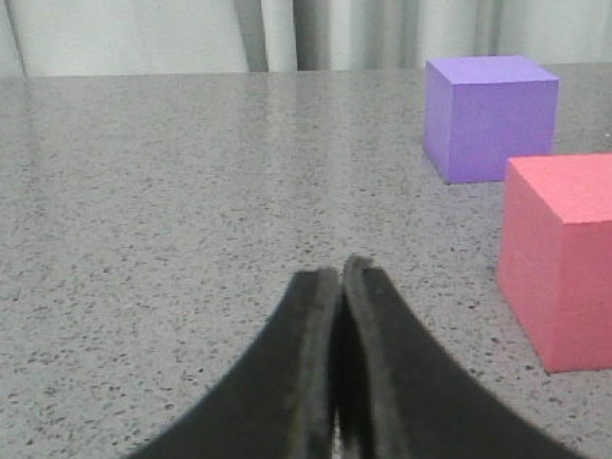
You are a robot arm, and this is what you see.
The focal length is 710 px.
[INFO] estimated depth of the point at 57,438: 23.6 cm
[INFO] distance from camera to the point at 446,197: 38.6 cm
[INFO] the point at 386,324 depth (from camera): 9.9 cm
